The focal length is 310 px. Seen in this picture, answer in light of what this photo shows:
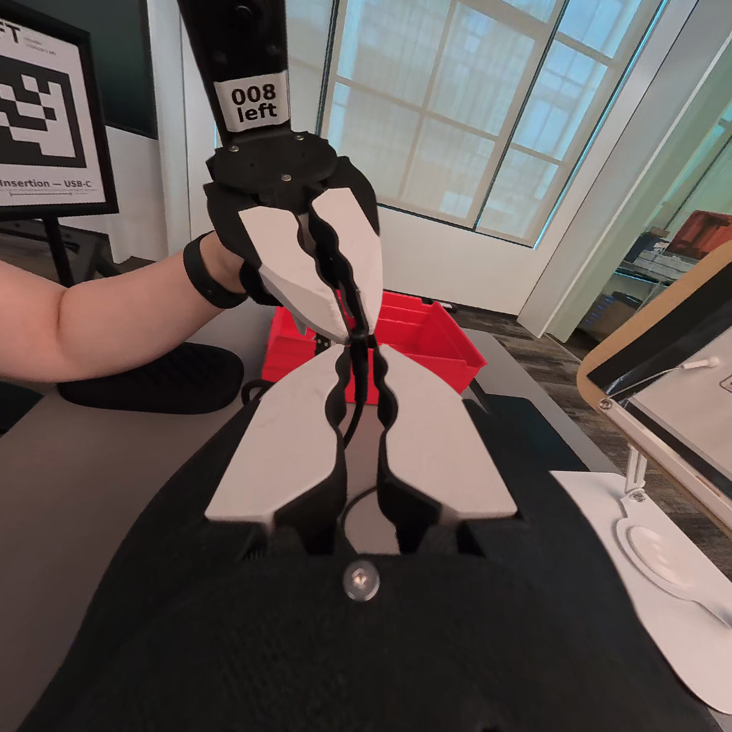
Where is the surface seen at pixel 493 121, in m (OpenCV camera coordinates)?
(1.031, -1.983, 2.490)

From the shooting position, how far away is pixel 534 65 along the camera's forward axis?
233.5 cm

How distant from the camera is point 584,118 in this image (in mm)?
2581

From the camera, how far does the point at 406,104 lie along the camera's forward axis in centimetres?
234.1

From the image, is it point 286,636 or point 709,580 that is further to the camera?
point 709,580

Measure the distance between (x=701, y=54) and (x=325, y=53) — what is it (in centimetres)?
260.8

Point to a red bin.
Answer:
(416, 348)

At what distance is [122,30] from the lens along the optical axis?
2.922ft

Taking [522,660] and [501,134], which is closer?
[522,660]

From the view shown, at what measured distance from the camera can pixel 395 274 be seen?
2.99m

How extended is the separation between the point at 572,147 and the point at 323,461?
3725 mm

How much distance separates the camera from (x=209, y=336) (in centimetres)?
49.0

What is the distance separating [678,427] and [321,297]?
1.156 ft

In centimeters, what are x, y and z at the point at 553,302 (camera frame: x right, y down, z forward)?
(186.9, -63.5, 307.0)

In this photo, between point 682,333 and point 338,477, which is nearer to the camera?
point 338,477

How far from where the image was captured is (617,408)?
0.32 m

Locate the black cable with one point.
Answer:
[360, 399]

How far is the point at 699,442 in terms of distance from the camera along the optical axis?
10.58 inches

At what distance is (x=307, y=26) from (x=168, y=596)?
302.0 centimetres
